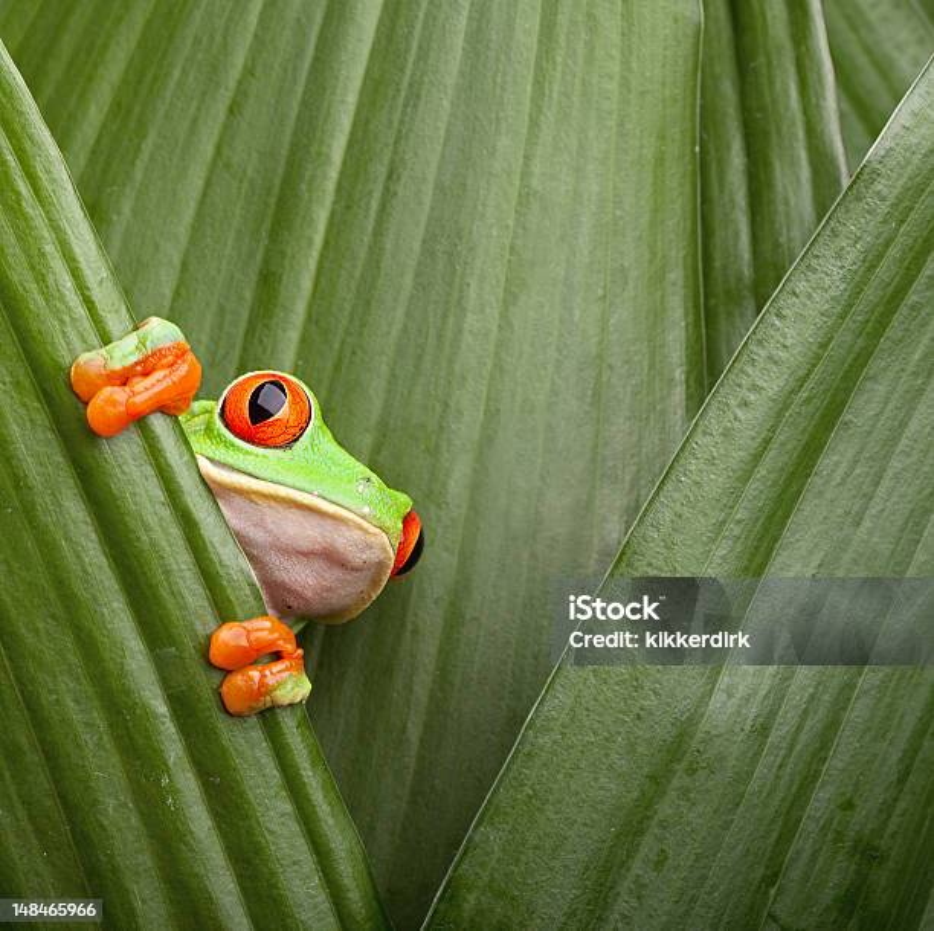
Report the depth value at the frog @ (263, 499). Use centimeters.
Approximately 14 cm.

